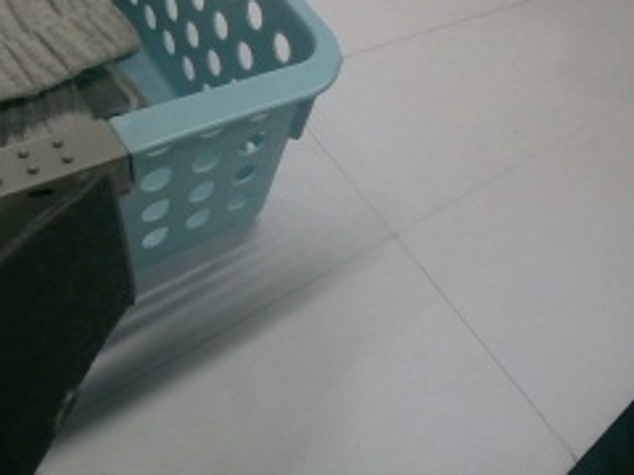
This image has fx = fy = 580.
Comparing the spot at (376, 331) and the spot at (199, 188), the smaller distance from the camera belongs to the spot at (199, 188).
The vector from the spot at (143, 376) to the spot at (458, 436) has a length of 10.3 centimeters.
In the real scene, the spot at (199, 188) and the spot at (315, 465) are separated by 9.1 centimeters, point to point.
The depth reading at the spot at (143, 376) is 17.9 centimeters.
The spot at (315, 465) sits 17.5 centimeters from the camera.
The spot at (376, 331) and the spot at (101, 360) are 8.9 centimeters apart.
